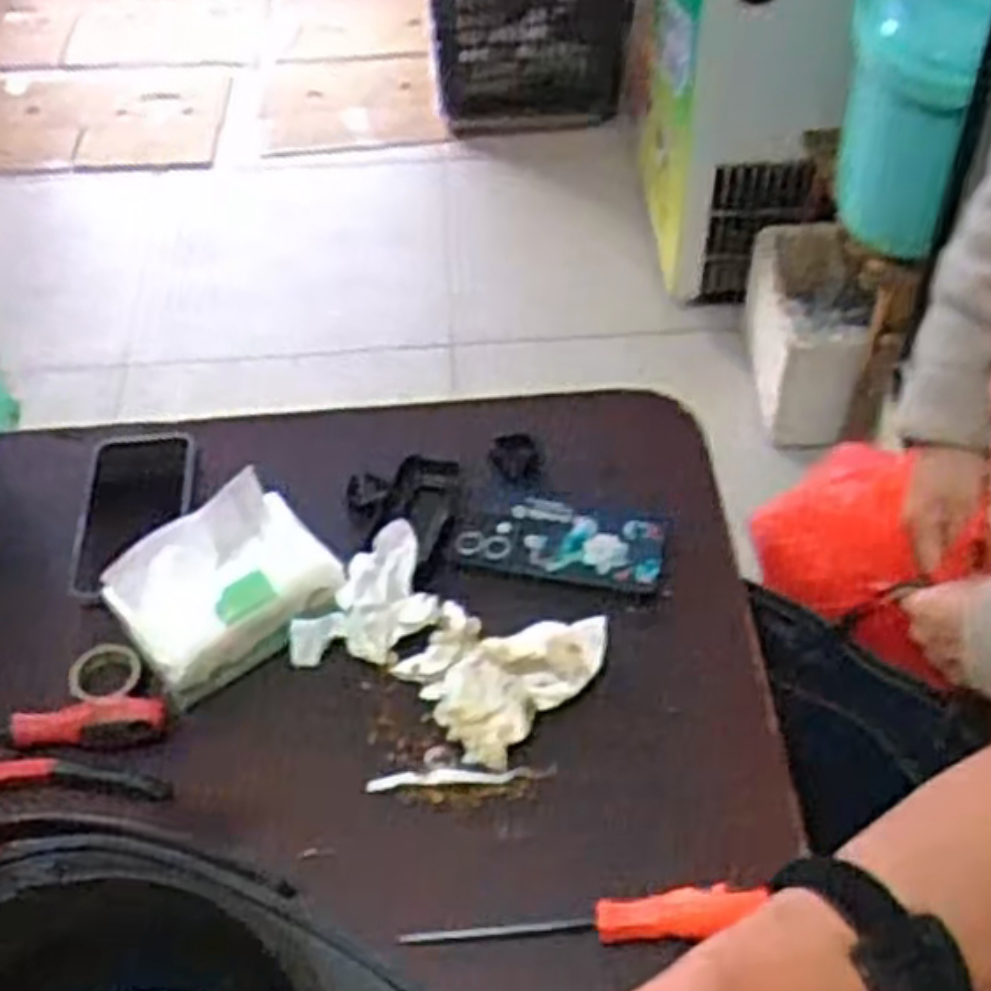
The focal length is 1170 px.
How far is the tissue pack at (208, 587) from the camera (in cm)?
80.8
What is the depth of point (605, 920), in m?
0.691
